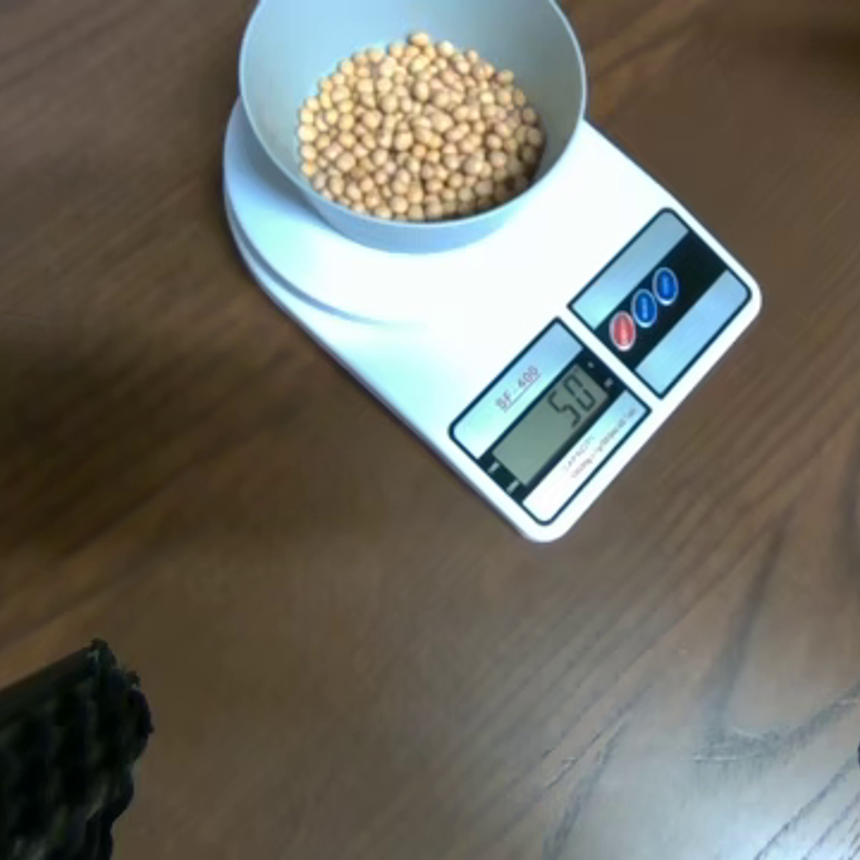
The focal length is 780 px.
<question>The white digital scale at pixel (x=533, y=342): nearer than 40 cm to the end effector's fingertips?</question>
<answer>yep</answer>
<question>What's the offset between my fingertips and the bowl at pixel (x=309, y=48), per axis of my own frame? Use a full sentence.</question>
<answer>Move the gripper 7.6 cm left, 7.3 cm up and 25.7 cm forward.</answer>
